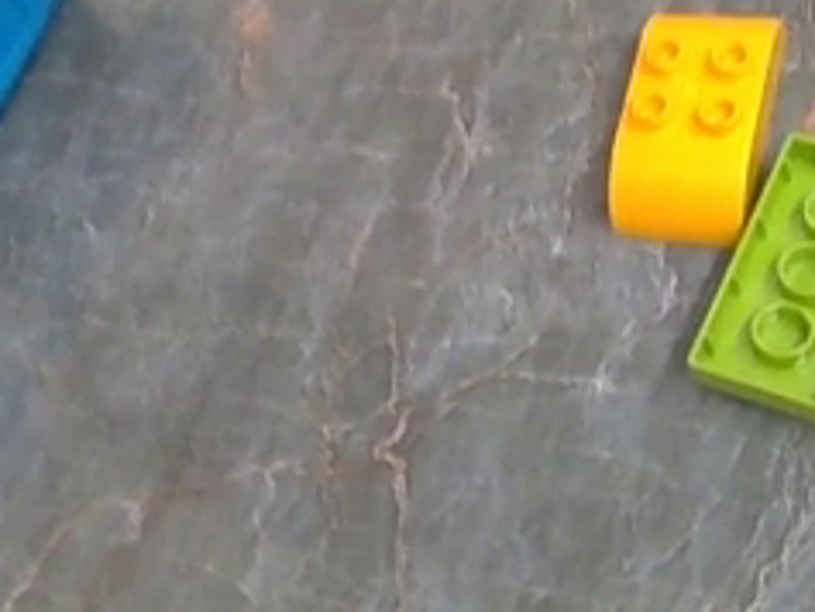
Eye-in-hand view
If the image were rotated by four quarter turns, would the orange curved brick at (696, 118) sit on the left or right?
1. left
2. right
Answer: 2
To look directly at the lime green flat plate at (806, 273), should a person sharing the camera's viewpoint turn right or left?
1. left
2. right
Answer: 2
